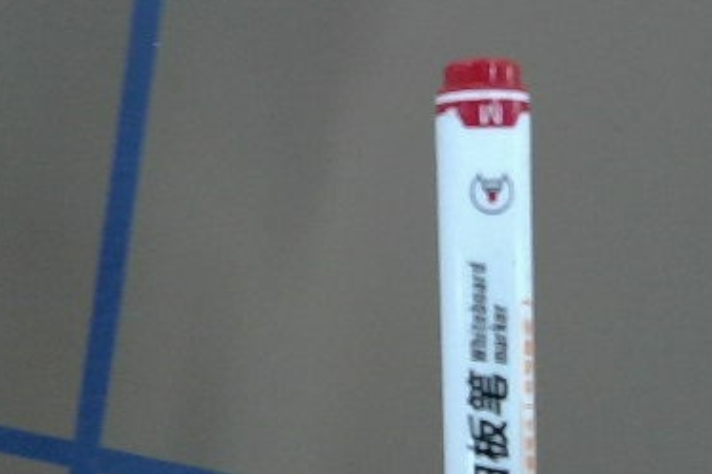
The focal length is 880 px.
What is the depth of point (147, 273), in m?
0.304
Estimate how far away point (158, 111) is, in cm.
30.1
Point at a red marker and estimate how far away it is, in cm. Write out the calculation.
Location: (482, 117)
Opposite edges: (444, 374), (533, 372)
Size in the image = √((533 − 444)² + (374 − 372)²) = 89 px
Actual size ≈ 1.3 cm
Depth = focal length × actual size / size in the image = 880 × 1.3 / 89 = 12.9 cm
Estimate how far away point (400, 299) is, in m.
0.300
